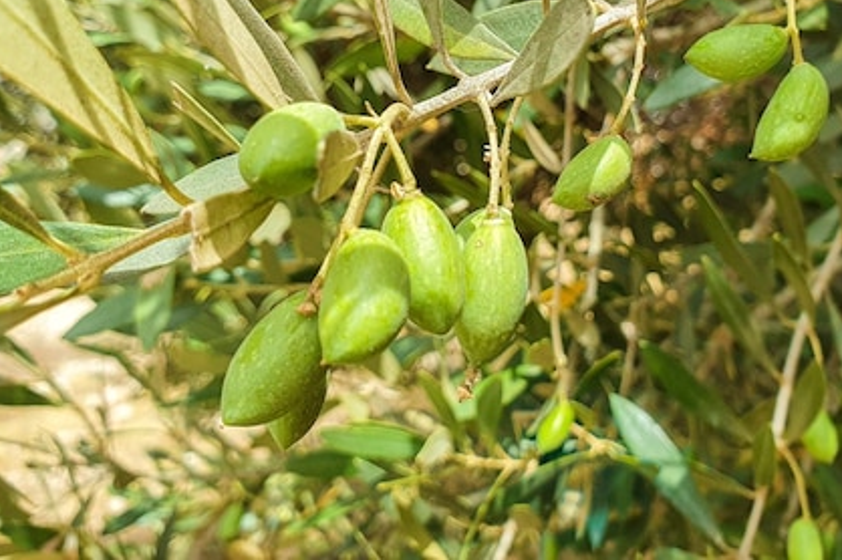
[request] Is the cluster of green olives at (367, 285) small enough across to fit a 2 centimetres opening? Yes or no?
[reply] No
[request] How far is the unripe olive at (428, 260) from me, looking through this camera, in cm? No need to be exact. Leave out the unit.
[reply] 24
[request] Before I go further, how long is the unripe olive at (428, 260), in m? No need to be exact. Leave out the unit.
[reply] 0.02
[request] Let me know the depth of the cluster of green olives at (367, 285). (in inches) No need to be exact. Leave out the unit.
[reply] 9
